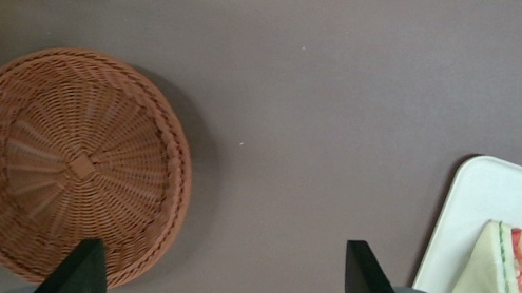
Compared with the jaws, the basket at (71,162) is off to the left.
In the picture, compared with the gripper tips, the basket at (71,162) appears higher.
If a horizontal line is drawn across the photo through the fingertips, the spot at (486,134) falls above it.
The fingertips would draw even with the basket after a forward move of 35 cm.
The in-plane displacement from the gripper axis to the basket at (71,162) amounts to 22 cm left and 7 cm down.
